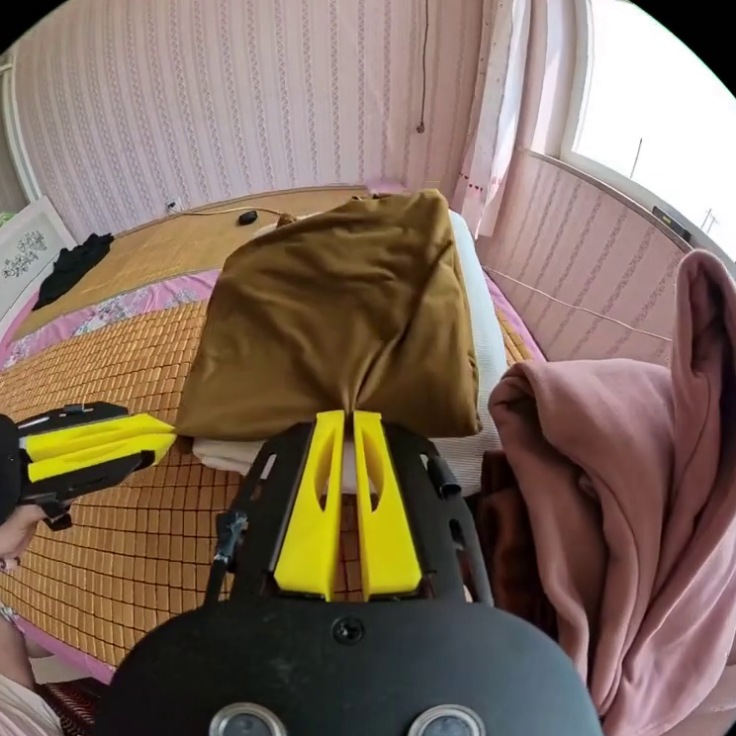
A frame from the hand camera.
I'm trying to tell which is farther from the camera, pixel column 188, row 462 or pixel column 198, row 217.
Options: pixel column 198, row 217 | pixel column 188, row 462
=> pixel column 198, row 217
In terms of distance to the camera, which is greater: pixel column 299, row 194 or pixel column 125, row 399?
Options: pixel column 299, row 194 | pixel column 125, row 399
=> pixel column 299, row 194
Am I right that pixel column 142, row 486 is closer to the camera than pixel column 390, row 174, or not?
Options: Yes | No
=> Yes
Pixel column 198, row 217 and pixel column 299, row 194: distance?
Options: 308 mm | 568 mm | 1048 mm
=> 568 mm
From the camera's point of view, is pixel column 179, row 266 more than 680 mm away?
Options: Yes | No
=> Yes
